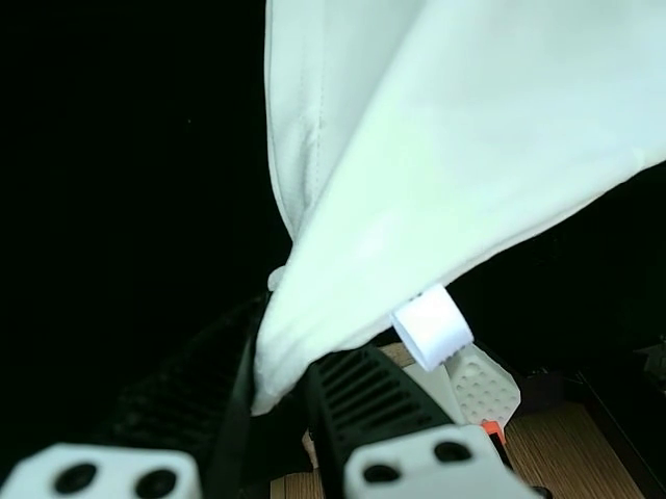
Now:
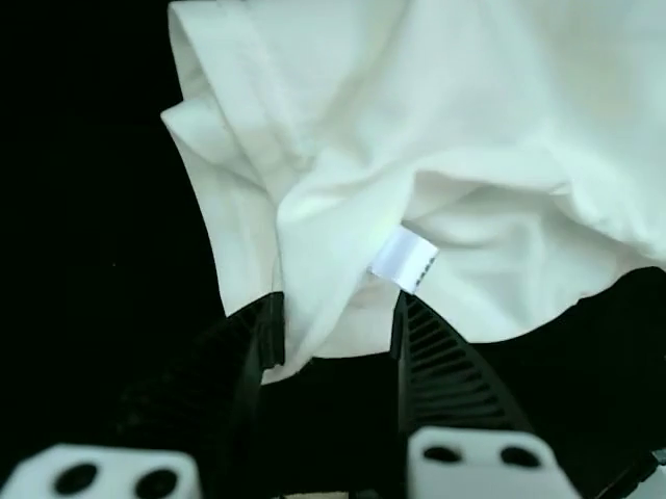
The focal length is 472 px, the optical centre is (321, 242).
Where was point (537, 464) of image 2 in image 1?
on the gripper
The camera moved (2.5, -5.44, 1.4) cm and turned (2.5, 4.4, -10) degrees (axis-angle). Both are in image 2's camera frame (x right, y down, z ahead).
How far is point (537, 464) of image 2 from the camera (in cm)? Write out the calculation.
Match in image 1: it moves with the camera, so can't triangulate
Estimated depth ~ 7.4 cm
